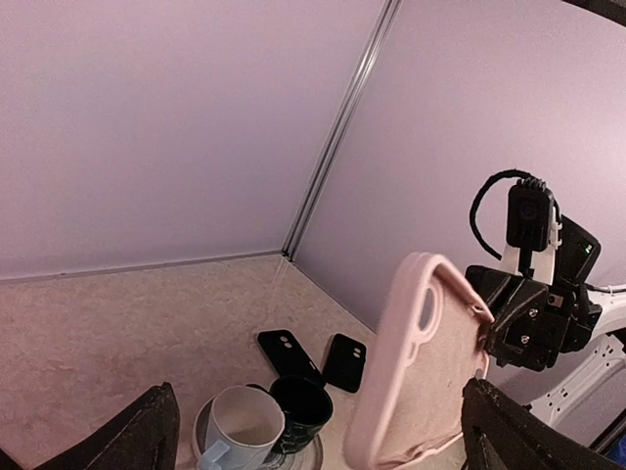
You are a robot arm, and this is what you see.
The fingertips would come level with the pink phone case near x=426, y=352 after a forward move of 0.026 metres.
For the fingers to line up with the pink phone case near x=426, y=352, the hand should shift 0.041 metres to the right.
